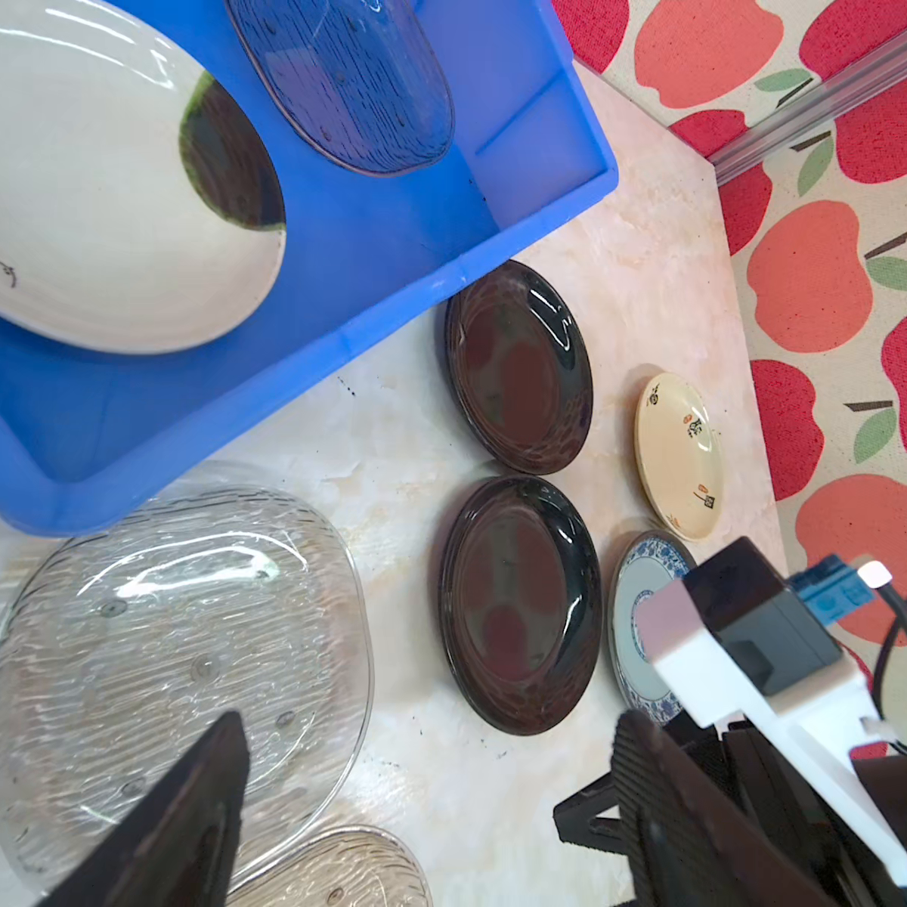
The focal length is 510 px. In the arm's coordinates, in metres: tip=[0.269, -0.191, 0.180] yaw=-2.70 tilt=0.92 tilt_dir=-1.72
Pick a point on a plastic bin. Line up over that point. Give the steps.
Plastic bin: pixel (74, 429)
Spot straight below the gripper: (204, 652)
Error right in the image ≈ -0.061 m
Error up in the image ≈ 0.085 m
Image right, in the arm's axes = (cos(yaw), sin(yaw)) = (cos(-2.70), sin(-2.70)) = (-0.904, -0.427)
Image up, in the arm's axes = (-sin(yaw), cos(yaw)) = (0.427, -0.904)
Move = error right × image right + error up × image up = -0.061 × (-0.904, -0.427) + 0.085 × (0.427, -0.904) = (0.091, -0.051) m
Goal = tip + move = (0.269, -0.191) + (0.091, -0.051) = (0.360, -0.242) m
Distance to move = √(0.091² + (-0.051)²) = 0.104 m
Lined up before moving (within 0.02 m)? 0.104 ≥ 0.02, so no
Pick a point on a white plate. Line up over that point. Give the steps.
White plate: pixel (23, 102)
Spot straight below the gripper: (204, 652)
Error right in the image ≈ -0.096 m
Error up in the image ≈ 0.209 m
Image right, in the arm's axes = (cos(yaw), sin(yaw)) = (cos(-2.70), sin(-2.70)) = (-0.904, -0.427)
Image up, in the arm's axes = (-sin(yaw), cos(yaw)) = (0.427, -0.904)
Move = error right × image right + error up × image up = -0.096 × (-0.904, -0.427) + 0.209 × (0.427, -0.904) = (0.176, -0.148) m
Goal = tip + move = (0.269, -0.191) + (0.176, -0.148) = (0.445, -0.339) m
Distance to move = √(0.176² + (-0.148)²) = 0.230 m
Lined up before moving (within 0.02 m)? 0.230 ≥ 0.02, so no
